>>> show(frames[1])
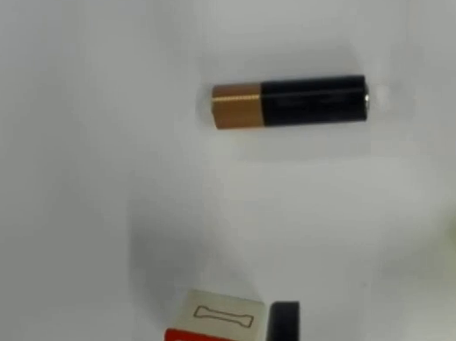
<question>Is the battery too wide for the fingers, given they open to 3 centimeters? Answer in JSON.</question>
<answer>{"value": false}</answer>
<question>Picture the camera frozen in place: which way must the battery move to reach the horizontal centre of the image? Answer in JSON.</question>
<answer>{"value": "left"}</answer>
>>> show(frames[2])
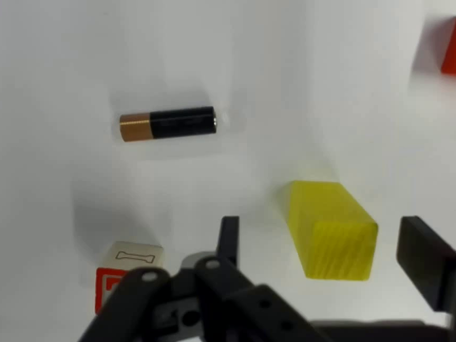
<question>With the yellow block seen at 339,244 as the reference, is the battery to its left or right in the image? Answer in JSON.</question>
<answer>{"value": "left"}</answer>
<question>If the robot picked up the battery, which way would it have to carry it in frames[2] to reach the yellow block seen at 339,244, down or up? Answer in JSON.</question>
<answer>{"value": "down"}</answer>
